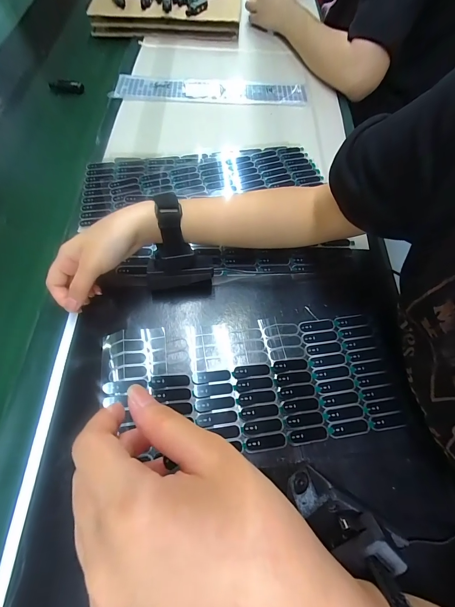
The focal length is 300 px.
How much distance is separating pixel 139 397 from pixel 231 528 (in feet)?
0.23

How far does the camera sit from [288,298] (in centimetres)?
34.9

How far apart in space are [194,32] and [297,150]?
15.21 inches

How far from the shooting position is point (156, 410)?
137 millimetres

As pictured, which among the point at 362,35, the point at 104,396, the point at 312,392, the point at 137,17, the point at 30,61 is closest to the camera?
the point at 104,396

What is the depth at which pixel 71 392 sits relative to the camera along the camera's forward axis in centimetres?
28.7

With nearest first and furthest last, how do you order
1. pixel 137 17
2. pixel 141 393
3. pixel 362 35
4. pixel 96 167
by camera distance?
1. pixel 141 393
2. pixel 96 167
3. pixel 362 35
4. pixel 137 17

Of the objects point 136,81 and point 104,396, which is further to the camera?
point 136,81

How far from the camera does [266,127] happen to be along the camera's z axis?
53.4 centimetres

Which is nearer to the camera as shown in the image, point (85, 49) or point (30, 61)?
point (85, 49)

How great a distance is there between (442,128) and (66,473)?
388 mm

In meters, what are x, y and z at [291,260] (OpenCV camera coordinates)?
(0.079, -0.053, 0.370)

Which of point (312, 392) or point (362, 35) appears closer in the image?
point (312, 392)

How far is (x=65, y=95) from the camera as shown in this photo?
1.778 ft

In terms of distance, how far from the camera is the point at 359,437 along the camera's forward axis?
28.2 centimetres

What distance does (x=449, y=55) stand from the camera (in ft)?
1.96

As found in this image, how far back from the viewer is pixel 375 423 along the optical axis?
0.944 feet

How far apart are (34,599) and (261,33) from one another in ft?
2.93

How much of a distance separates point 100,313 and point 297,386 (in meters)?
0.22

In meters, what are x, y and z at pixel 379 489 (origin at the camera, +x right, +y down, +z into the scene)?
(0.133, 0.162, 0.262)

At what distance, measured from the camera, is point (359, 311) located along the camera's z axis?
1.125 feet

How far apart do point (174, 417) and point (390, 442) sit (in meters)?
0.24

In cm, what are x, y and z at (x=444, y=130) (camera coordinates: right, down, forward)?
(14.4, -11.5, 19.9)
